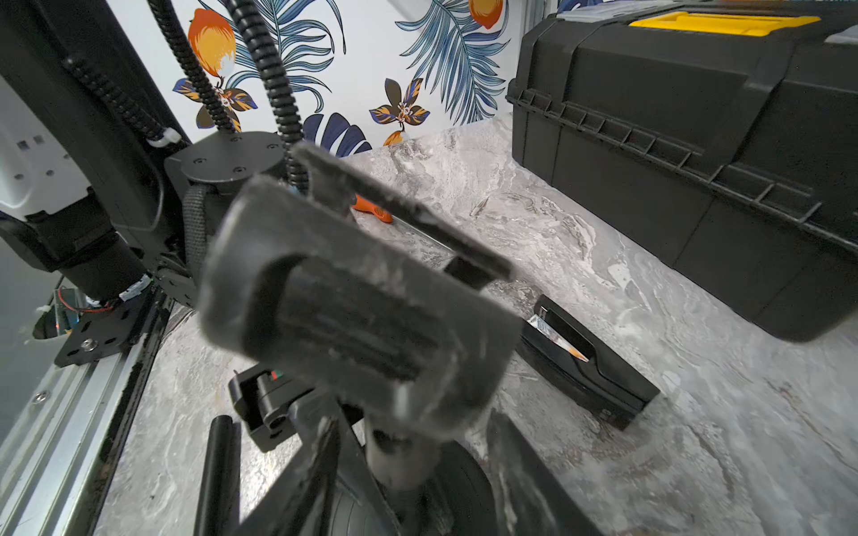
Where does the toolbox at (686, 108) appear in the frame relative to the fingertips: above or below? above
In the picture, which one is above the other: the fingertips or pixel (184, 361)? pixel (184, 361)
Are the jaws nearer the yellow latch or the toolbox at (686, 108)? the toolbox
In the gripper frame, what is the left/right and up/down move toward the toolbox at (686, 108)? 0.229 m to the right, 0.083 m up
